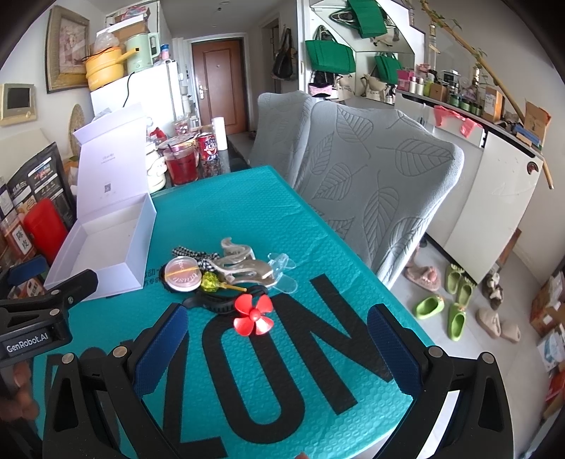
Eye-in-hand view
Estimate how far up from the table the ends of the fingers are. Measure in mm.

127

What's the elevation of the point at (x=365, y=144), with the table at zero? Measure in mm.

89

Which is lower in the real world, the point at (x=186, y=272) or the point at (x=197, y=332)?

point at (x=197, y=332)

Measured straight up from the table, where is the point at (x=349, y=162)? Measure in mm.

39

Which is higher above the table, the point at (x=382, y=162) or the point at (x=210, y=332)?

point at (x=382, y=162)

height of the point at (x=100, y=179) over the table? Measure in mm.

113

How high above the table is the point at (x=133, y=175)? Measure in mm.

96

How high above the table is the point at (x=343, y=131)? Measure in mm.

103

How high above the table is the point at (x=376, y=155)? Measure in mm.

77

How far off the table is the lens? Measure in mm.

241

